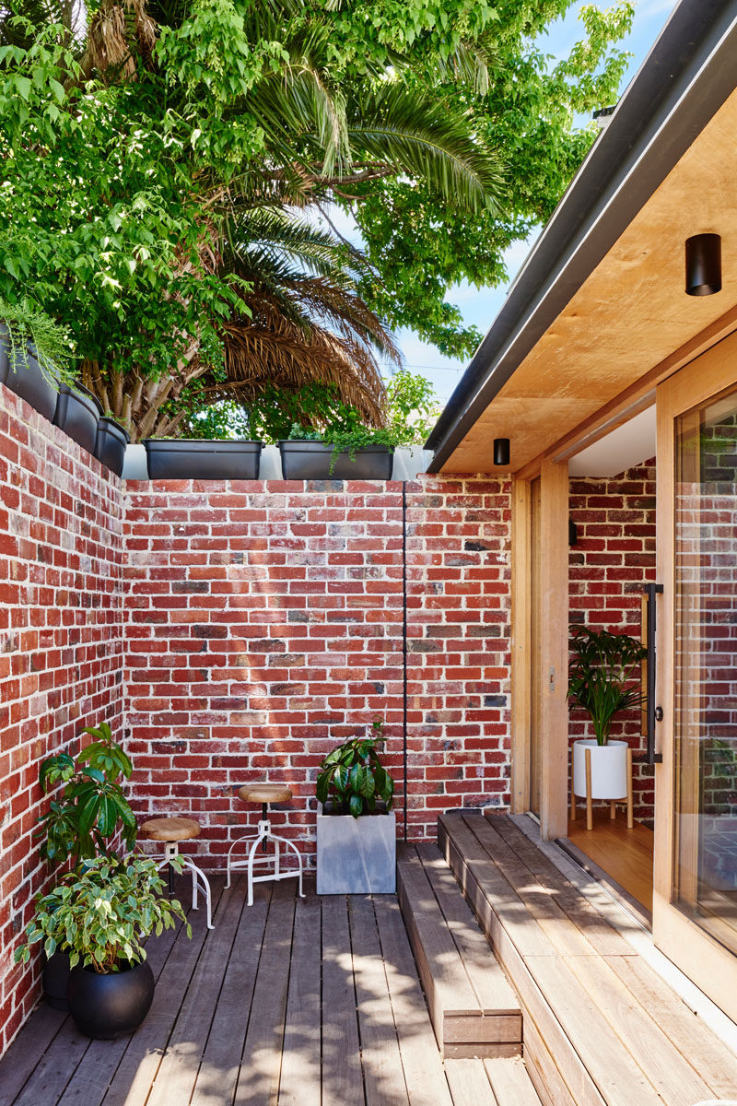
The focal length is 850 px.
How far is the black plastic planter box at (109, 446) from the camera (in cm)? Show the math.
Edges: (102, 416), (120, 476)
Actual size ≈ 33.1 cm
Size in pixels = sqrt((120 - 102)^2 + (476 - 416)^2) = 63 px
Distance from the camera = focal length * actual size / size in pixels = 850 * 33.1 / 63 = 446.6 cm
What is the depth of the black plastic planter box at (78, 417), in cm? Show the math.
Edges: (78, 382), (78, 444)
Actual size ≈ 27.5 cm
Size in pixels = 444 - 382 = 62 px
Distance from the camera = focal length * actual size / size in pixels = 850 * 27.5 / 62 = 377.0 cm
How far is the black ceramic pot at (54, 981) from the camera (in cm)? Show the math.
Edges: (59, 952), (55, 1009)
Actual size ≈ 20.9 cm
Size in pixels = sqrt((59 - 55)^2 + (1009 - 952)^2) = 57 px
Distance from the camera = focal length * actual size / size in pixels = 850 * 20.9 / 57 = 311.7 cm
